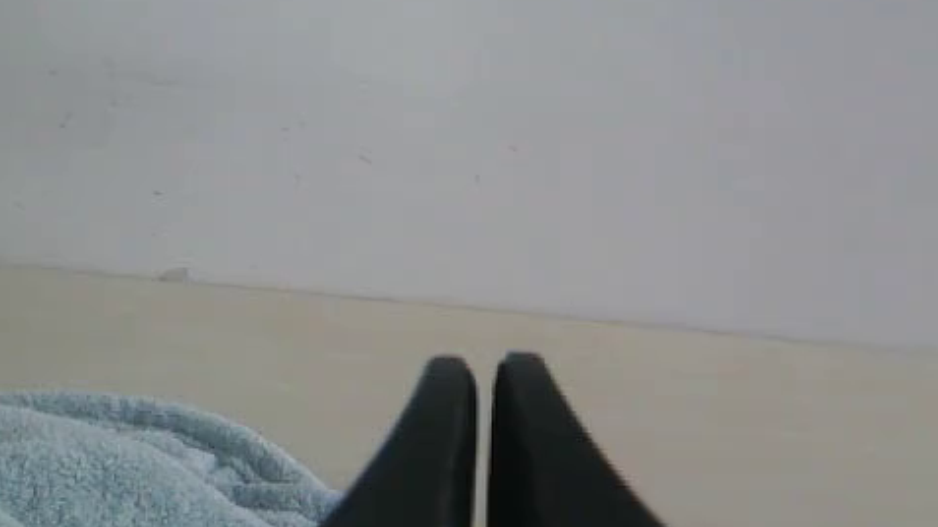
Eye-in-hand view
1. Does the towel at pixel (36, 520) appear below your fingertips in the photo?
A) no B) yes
B) yes
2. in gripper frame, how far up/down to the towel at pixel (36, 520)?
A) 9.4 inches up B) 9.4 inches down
B) 9.4 inches down
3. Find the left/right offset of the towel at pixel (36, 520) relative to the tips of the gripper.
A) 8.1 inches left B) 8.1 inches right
A) 8.1 inches left
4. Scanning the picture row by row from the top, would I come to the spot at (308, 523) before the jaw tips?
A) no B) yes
A) no
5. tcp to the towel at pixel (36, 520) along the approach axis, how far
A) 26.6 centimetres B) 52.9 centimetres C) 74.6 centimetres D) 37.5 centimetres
A) 26.6 centimetres
